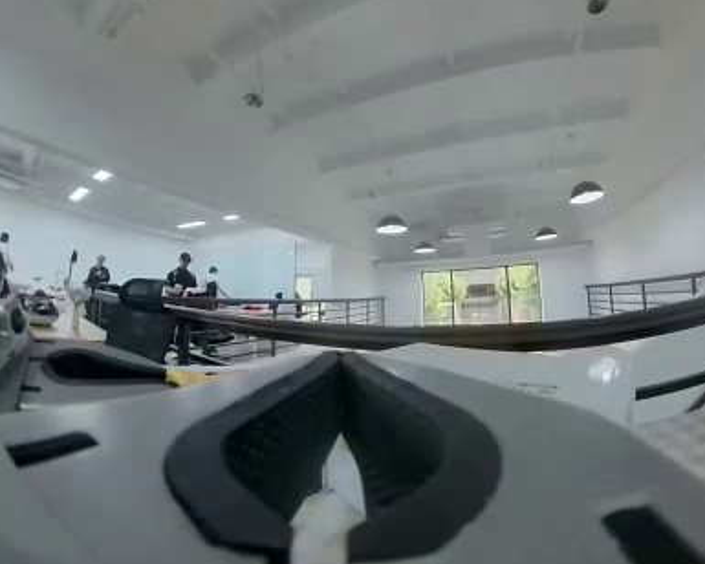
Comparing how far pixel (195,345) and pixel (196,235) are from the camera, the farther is pixel (196,235).
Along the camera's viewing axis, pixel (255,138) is 12.4 feet out.
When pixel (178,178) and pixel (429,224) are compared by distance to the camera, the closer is pixel (178,178).
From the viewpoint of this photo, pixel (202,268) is 20.7 feet away.
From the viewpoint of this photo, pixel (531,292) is 20.5 feet away.
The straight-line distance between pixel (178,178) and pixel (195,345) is 7.4 feet.
